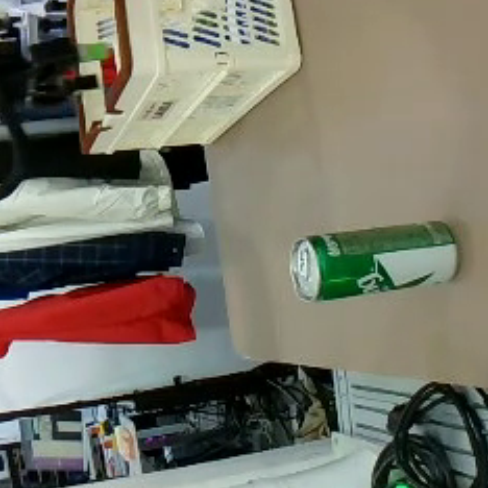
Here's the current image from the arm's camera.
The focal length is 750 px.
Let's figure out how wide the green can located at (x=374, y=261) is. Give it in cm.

4.9 cm

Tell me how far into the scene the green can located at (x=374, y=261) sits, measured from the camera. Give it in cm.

56.9 cm

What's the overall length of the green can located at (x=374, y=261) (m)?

0.140 m

